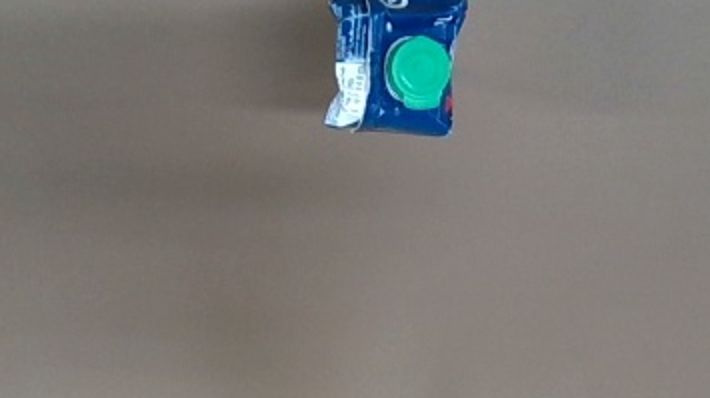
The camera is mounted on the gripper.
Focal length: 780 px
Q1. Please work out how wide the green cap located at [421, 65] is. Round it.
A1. My estimate is 0.03 m.

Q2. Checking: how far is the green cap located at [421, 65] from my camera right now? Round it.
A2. About 0.38 m from the camera.

